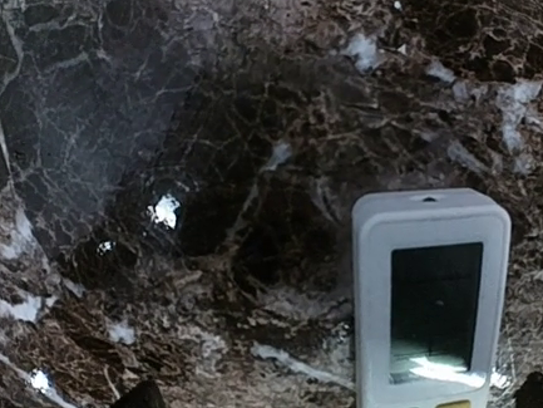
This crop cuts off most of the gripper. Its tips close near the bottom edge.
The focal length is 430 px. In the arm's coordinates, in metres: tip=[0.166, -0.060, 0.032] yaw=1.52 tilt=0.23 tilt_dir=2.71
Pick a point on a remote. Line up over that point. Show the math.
Remote: at (428, 249)
Going straight down, the gripper lands at: (335, 350)
Error right in the image: about 0.019 m
Error up in the image: about 0.037 m
Image right, in the arm's axes = (cos(yaw), sin(yaw)) = (cos(1.52), sin(1.52)) = (0.051, 0.999)
Image up, in the arm's axes = (-sin(yaw), cos(yaw)) = (-0.999, 0.051)
Move = error right * image right + error up * image up = 0.019 * (0.051, 0.999) + 0.037 * (-0.999, 0.051) = (-0.036, 0.021) m
New position = tip + move = (0.166, -0.060) + (-0.036, 0.021) = (0.130, -0.039) m
Distance to move = sqrt((-0.036)^2 + 0.021^2) = 0.042 m
Lined up before moving (within 0.02 m)? 0.042 >= 0.02, so no
